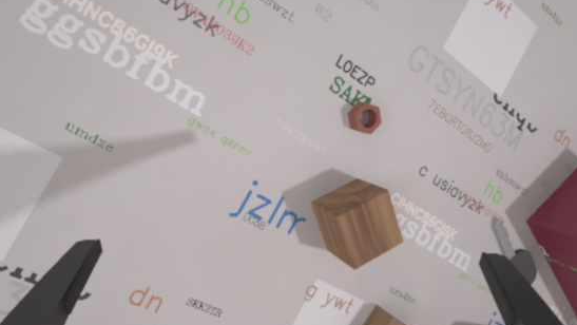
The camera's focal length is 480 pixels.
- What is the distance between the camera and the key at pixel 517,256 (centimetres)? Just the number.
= 27.4
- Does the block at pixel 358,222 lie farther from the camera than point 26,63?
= Yes
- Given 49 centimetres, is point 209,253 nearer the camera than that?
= Yes
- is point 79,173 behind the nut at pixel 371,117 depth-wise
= No
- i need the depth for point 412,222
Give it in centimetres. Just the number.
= 24.4
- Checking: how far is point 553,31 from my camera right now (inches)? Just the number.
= 10.3
